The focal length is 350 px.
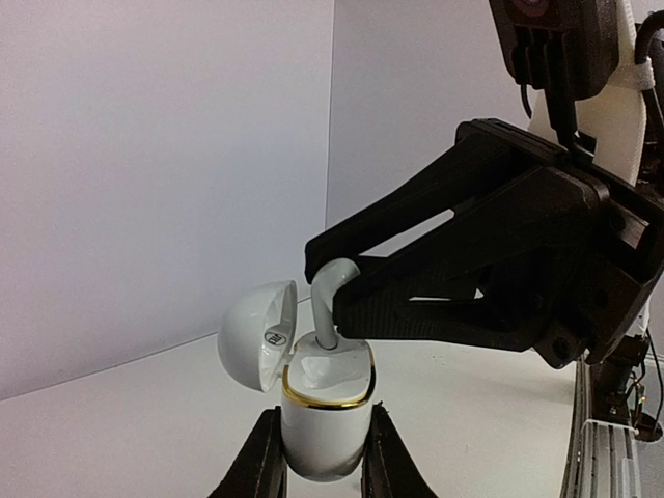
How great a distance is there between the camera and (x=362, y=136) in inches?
36.67

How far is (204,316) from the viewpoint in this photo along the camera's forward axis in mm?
746

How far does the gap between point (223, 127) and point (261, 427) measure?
0.716 m

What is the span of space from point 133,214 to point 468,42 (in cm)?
82.6

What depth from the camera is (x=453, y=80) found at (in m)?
0.749

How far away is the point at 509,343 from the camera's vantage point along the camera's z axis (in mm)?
107

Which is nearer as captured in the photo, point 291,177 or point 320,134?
point 291,177

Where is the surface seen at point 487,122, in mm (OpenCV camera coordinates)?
(67, -49, 128)

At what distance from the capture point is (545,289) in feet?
0.323

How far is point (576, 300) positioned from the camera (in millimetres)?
98

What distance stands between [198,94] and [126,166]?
20.9 centimetres

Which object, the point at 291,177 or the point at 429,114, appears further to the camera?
the point at 291,177

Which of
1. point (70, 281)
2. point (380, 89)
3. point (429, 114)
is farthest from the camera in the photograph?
point (380, 89)

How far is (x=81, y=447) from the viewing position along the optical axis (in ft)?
1.134

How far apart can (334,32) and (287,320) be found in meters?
1.054

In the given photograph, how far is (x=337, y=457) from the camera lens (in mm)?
70

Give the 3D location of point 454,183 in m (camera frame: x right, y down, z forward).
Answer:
(0.041, -0.019, 0.104)

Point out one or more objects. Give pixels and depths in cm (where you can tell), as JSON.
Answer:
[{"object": "white earbud", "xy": [324, 324], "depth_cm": 9.5}, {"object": "gold ring", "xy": [326, 398]}, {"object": "white charging case", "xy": [324, 420], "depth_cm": 6.9}]
